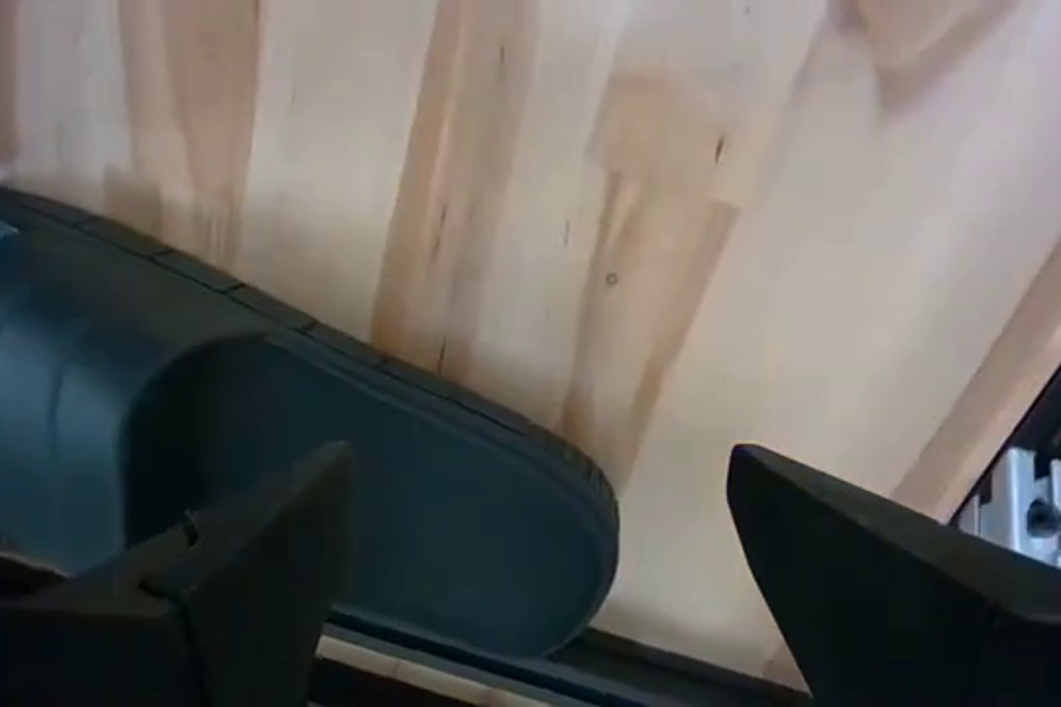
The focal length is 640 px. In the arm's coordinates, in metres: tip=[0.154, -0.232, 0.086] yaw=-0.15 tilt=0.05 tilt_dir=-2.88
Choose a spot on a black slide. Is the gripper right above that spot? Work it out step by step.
Black slide: at (118, 383)
Going straight down, the gripper lands at: (533, 316)
Error right in the image ≈ -0.100 m
Error up in the image ≈ -0.002 m
Image right, in the arm's axes = (cos(yaw), sin(yaw)) = (cos(-0.15), sin(-0.15)) = (0.989, -0.149)
Image up, in the arm's axes = (-sin(yaw), cos(yaw)) = (0.149, 0.989)
Move = error right · image right + error up · image up = -0.100 · (0.989, -0.149) + (-0.002) · (0.149, 0.989) = (-0.099, 0.013) m
Goal = tip + move = (0.154, -0.232) + (-0.099, 0.013) = (0.055, -0.219) m
Distance to move = √((-0.099)² + 0.013²) = 0.100 m
Lined up (within 0.02 m)? 0.100 ≥ 0.02, so no
